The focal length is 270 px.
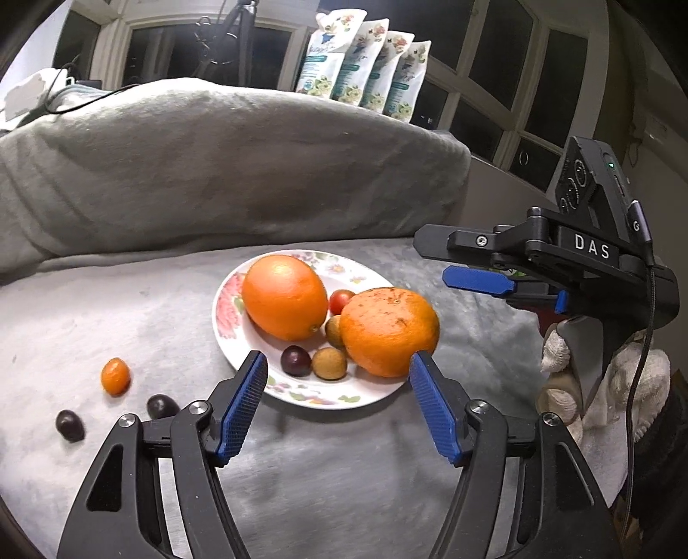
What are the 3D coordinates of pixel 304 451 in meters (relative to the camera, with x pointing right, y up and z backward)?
(-0.023, -0.110, -0.150)

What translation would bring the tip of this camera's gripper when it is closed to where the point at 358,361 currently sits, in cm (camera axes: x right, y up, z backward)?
(1.4, -1.8, -4.9)

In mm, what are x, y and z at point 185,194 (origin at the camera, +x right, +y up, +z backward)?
(-163, 97, -234)

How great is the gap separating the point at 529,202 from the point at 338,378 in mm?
772

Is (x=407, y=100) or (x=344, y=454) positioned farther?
(x=407, y=100)

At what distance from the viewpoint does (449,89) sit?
1046 millimetres

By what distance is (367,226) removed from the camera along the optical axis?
0.40 m

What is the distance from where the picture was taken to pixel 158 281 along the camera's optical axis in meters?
0.23

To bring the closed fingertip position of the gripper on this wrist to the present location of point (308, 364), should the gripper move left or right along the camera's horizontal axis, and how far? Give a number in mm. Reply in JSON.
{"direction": "left", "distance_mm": 23}

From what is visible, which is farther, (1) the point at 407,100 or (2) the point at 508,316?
(1) the point at 407,100

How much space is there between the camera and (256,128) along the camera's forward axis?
23.1 centimetres

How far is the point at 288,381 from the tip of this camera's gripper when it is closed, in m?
0.07

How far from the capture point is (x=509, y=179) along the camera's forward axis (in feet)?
1.66

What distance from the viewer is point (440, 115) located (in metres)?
1.17

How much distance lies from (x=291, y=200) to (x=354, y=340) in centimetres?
20.7

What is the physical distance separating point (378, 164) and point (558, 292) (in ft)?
0.92

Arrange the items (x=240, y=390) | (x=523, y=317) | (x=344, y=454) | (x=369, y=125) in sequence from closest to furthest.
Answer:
(x=240, y=390) < (x=344, y=454) < (x=369, y=125) < (x=523, y=317)

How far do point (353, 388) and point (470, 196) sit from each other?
1.559 ft

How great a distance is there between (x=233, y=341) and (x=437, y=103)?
59.77 inches

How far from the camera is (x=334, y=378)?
0.637 ft

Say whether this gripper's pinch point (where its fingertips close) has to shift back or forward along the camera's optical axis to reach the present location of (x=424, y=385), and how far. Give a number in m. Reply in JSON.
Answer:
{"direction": "back", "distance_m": 0.033}

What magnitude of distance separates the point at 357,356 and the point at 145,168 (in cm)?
26.6

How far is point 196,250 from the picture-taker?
11.41 inches

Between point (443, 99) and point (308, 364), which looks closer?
point (308, 364)

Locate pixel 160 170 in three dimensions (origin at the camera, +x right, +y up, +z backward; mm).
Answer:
(-180, 117, -204)

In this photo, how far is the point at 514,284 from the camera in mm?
178

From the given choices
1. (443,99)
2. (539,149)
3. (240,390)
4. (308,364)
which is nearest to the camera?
(240,390)
